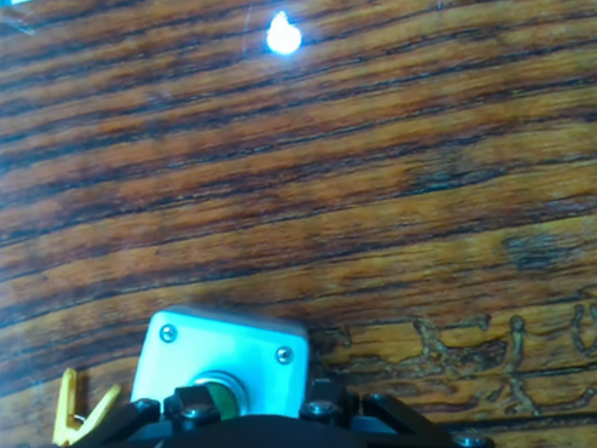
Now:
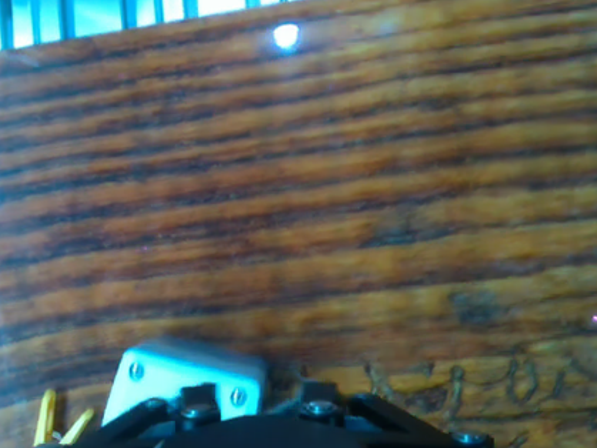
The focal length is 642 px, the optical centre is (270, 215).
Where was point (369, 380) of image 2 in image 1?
[420, 337]
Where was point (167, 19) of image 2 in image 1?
out of view
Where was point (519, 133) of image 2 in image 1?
[568, 60]
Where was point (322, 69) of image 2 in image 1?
[348, 5]
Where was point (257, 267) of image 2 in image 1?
[289, 224]
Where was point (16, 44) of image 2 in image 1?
[13, 0]
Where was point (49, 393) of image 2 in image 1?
[68, 372]
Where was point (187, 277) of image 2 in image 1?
[213, 239]
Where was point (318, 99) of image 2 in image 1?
[345, 37]
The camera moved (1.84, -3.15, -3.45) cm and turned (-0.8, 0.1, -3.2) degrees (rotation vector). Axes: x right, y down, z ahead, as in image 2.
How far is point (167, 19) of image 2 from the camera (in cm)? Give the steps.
Match in image 1: out of view, so can't triangulate
Estimated depth ≈ 41.1 cm
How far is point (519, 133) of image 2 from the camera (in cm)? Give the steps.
Match in image 1: (568, 60)
Lens distortion: small
Without the rotation = (568, 60) rotated by (0.8, -0.1, 3.2) degrees = (576, 68)
Disparity in y = 68 - 133 = -65 px
Pixels from centre = 68 - 215 = -147 px
Depth = (focal length · move down - pixels from centre · move ahead) / disparity = (642 · (-3.15) - (-147) · (-3.45)) / (-65) = (-2022.3 - 507.15) / (-65) = -2529.45 / (-65) = 38.9 cm
